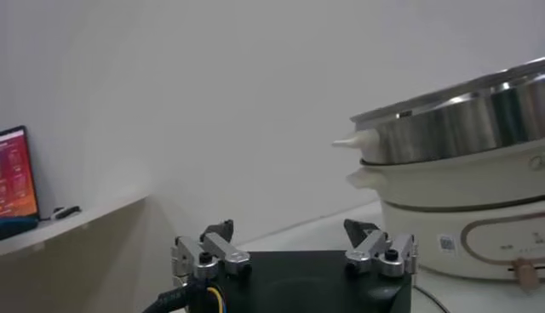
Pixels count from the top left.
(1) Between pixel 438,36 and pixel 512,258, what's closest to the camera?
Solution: pixel 512,258
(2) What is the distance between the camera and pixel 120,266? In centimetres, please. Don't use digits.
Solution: seventy-one centimetres
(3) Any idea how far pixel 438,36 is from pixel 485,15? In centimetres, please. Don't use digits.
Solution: thirteen centimetres
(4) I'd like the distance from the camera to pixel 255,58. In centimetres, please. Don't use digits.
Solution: sixty-nine centimetres
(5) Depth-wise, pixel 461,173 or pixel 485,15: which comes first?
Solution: pixel 461,173
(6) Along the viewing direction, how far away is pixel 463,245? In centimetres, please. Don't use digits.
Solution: thirty centimetres
